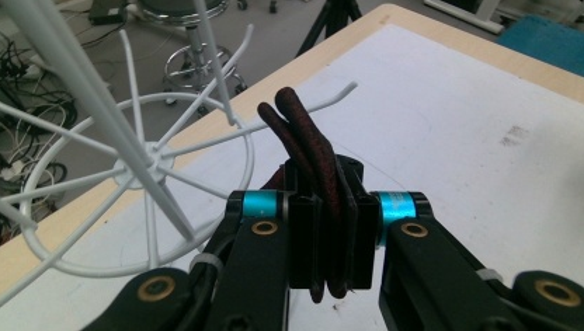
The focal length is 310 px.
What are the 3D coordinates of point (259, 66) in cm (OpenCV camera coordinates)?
(-16.9, -50.9, 156.7)

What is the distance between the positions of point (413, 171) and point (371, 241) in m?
0.33

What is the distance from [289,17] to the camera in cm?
185.0

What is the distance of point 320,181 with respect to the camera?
8.8cm

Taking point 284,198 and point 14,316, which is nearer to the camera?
point 284,198

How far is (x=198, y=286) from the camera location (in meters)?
0.06

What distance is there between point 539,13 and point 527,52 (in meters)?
0.99

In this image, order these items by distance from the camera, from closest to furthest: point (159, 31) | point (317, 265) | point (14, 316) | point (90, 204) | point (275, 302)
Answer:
point (275, 302)
point (317, 265)
point (14, 316)
point (90, 204)
point (159, 31)

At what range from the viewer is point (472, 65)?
52.3cm

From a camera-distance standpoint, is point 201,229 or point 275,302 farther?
point 201,229

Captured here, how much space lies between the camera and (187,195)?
36.6 cm

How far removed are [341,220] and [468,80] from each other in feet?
1.71

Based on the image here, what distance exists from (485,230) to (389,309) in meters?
0.33

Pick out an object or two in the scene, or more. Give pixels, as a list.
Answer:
- band (313, 166)
- rack (136, 166)

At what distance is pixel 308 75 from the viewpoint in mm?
533

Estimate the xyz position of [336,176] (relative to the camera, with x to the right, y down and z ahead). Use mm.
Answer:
(13, 3, 90)

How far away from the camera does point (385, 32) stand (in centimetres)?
57.9

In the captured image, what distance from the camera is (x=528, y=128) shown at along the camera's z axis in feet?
1.43
